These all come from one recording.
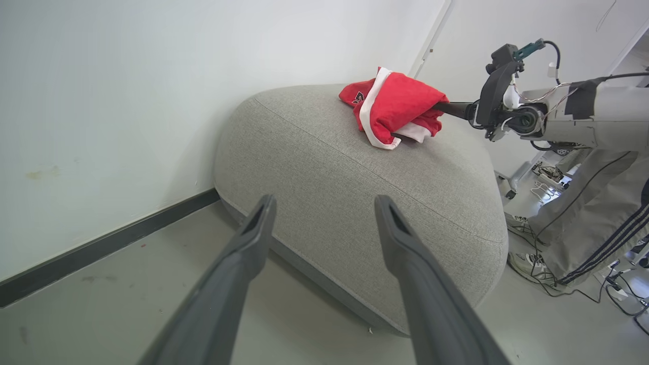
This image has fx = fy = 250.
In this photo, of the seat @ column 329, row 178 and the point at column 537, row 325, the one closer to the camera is the seat @ column 329, row 178.
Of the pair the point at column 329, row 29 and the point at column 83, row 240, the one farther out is the point at column 329, row 29.
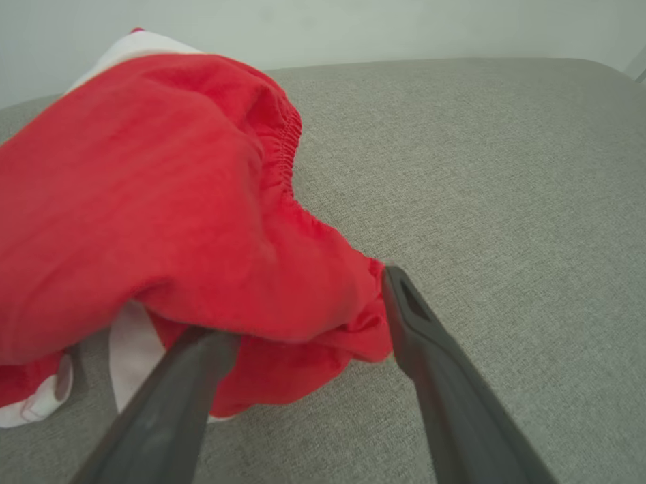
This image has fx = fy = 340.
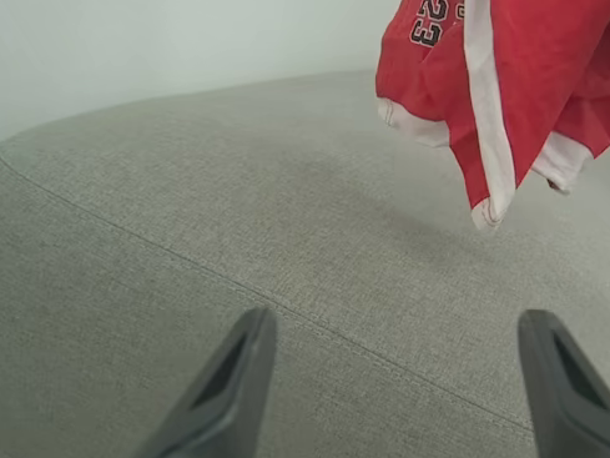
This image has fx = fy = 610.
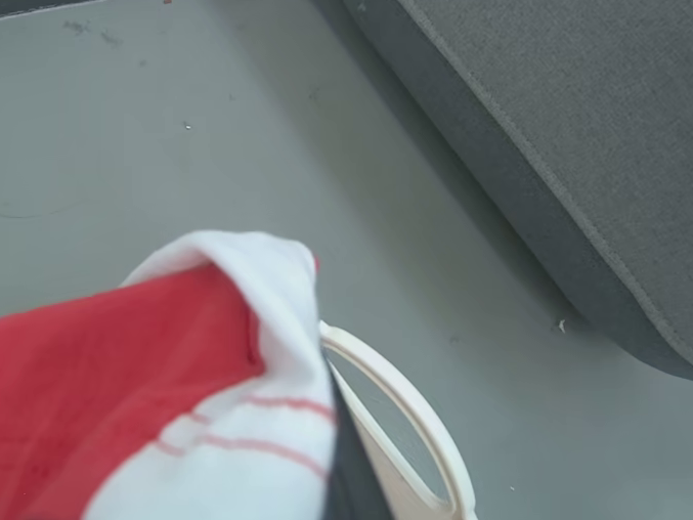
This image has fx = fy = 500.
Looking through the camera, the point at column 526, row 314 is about 51.6 cm away.
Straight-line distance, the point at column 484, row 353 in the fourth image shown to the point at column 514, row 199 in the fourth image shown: 14.0 cm.
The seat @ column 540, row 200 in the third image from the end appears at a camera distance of 23.2 cm.
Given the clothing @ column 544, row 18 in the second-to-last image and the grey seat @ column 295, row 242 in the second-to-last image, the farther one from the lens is the grey seat.
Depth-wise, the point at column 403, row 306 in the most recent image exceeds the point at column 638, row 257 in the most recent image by 6.3 cm.
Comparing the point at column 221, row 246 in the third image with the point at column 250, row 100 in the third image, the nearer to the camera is the point at column 221, row 246 in the third image.
